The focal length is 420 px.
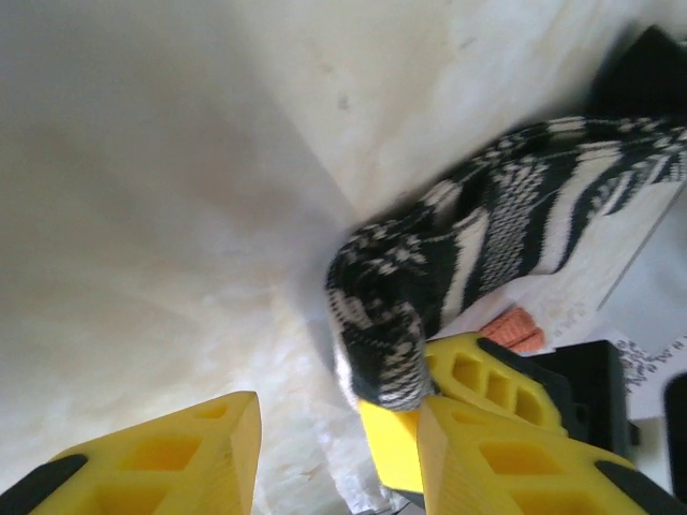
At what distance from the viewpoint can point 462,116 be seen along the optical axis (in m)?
0.101

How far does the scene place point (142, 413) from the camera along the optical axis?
102 millimetres

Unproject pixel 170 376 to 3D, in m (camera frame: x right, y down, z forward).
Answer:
(-0.039, 0.027, 0.099)

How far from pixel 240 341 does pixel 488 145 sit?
0.085 meters

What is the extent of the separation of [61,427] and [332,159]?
0.080 metres

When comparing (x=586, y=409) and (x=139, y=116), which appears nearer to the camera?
(x=139, y=116)

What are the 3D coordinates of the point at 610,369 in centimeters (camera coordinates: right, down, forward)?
(10.5, 4.2, 16.0)

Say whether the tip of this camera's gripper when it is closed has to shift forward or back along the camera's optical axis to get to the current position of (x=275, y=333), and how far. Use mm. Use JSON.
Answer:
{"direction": "forward", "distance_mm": 21}

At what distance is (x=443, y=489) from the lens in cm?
7.4

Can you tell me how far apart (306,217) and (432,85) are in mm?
38

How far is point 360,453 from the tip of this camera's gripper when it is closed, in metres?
0.193

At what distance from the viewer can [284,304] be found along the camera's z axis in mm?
108

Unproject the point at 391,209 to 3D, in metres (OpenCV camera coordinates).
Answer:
(0.014, -0.013, 0.109)

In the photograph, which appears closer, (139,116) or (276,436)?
(139,116)

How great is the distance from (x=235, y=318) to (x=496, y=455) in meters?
0.062

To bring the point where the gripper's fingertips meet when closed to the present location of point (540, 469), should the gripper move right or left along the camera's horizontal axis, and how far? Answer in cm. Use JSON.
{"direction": "right", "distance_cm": 3.3}

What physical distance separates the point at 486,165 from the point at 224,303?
7.5cm

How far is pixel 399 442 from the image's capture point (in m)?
0.133

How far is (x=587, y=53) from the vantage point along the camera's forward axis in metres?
0.116

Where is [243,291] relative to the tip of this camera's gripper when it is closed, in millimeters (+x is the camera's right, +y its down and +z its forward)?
(-22, -27, 1)

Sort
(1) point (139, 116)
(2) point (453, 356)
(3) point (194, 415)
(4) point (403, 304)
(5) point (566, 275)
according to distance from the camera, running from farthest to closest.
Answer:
1. (5) point (566, 275)
2. (2) point (453, 356)
3. (4) point (403, 304)
4. (3) point (194, 415)
5. (1) point (139, 116)

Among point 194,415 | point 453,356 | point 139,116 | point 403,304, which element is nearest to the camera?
point 139,116

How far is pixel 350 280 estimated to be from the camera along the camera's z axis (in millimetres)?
102

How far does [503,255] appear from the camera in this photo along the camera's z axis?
147 millimetres

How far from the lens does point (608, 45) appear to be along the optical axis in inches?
4.74

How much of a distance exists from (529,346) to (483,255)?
0.473 feet

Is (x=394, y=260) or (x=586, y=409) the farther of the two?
(x=586, y=409)
